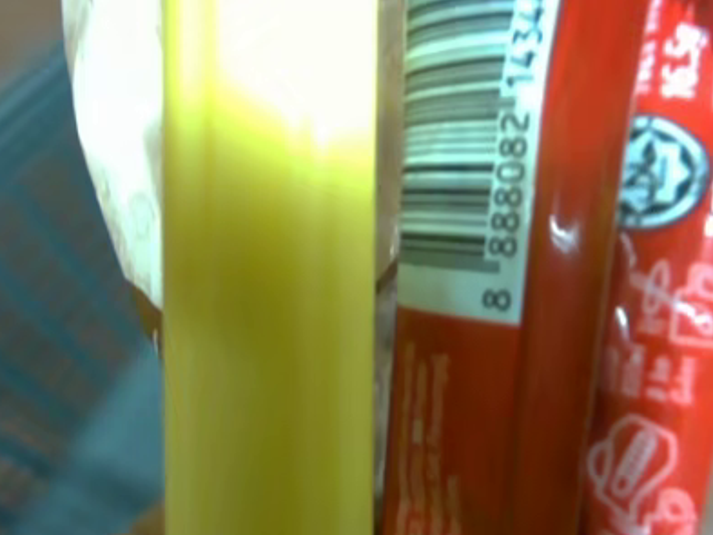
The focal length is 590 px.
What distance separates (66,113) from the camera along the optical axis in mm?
352

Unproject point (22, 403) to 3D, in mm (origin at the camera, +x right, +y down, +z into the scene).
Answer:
(-222, 91, 406)

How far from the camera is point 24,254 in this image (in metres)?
0.364

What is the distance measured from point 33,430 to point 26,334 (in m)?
0.081

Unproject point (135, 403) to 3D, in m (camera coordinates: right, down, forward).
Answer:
(-0.182, 0.113, 0.497)

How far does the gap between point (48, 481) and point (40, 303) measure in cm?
15.3

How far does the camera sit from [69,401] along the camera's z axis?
1.475ft

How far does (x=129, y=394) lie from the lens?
499 millimetres

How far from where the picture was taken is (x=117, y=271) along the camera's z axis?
17.70 inches

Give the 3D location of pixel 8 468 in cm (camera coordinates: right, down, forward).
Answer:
(-23.6, 13.7, 41.2)

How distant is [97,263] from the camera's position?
0.426 m

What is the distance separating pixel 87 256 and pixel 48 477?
0.578 feet

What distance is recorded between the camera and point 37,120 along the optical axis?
0.336m

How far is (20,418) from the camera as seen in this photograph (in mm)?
409

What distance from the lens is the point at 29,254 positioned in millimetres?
367
